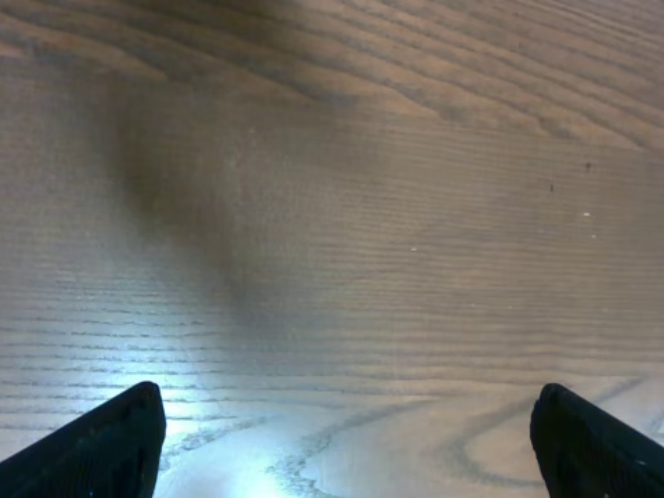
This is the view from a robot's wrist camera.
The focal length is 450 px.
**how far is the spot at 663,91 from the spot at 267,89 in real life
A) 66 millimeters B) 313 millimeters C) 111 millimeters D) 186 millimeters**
B

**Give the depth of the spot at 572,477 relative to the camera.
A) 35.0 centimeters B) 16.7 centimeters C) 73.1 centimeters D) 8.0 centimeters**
D

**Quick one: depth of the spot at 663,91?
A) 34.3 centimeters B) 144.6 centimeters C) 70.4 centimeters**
A

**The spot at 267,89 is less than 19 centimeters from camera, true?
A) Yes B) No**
B

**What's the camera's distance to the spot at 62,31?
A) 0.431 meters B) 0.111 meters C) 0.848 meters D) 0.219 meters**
D

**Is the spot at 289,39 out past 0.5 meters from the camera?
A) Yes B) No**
B

